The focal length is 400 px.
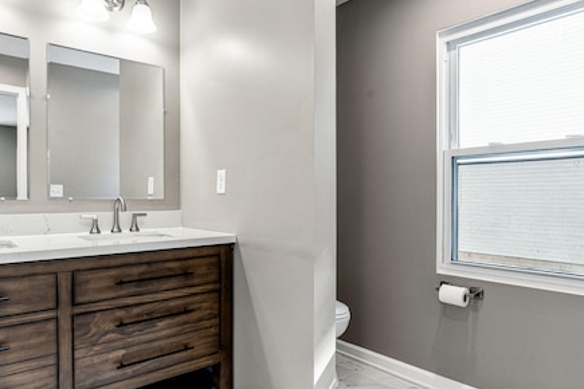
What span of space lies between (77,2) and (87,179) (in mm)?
928

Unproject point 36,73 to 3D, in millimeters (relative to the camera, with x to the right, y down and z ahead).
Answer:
(-1270, -604, 1889)

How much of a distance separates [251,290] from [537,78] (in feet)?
5.59

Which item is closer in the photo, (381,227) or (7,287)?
(7,287)

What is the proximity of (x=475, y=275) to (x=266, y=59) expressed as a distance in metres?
1.53

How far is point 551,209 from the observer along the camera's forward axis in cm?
202

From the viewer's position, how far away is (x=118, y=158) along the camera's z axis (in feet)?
7.06

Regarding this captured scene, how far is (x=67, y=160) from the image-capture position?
1975mm

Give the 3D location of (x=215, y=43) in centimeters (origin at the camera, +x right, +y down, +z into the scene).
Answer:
(-41, -80, 211)

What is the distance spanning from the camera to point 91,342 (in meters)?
1.49

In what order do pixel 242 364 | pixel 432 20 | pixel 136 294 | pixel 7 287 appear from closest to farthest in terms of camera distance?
pixel 7 287 < pixel 136 294 < pixel 242 364 < pixel 432 20

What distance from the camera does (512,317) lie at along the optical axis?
2072 millimetres

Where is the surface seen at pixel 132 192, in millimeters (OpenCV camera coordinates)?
(-906, -11, 2195)

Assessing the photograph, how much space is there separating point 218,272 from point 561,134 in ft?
5.60

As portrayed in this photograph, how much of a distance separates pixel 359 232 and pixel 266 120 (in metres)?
1.25

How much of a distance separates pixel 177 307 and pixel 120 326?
26 cm

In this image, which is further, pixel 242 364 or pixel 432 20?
pixel 432 20

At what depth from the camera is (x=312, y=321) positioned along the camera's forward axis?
5.33 ft

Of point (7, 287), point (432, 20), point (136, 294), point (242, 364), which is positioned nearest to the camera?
point (7, 287)

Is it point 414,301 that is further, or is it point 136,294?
point 414,301

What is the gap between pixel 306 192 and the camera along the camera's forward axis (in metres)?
1.63

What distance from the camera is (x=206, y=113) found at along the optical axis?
7.15ft

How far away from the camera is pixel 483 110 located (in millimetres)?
2255
